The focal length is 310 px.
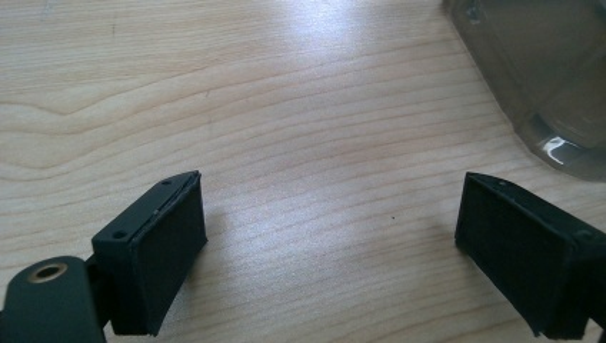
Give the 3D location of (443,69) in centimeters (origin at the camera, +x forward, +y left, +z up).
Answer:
(13.5, -6.2, 4.5)

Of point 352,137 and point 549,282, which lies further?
point 352,137

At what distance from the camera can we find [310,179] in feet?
0.362

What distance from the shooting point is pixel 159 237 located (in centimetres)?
6.6

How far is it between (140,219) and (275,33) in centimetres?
11.2

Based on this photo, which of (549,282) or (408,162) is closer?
(549,282)

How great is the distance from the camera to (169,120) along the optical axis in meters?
0.122

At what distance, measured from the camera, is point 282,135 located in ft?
0.389

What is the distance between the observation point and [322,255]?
9.8cm

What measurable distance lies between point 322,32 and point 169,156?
90 mm

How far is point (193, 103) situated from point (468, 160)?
0.108 m

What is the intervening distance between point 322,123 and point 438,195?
0.163ft

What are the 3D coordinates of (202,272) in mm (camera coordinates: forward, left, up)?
(95, 31, -31)

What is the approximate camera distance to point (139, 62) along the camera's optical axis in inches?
5.37

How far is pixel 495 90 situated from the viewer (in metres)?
0.130

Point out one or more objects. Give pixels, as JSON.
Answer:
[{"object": "clear plastic tub", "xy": [558, 86]}]

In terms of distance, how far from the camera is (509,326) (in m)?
0.088

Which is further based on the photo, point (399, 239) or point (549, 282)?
point (399, 239)
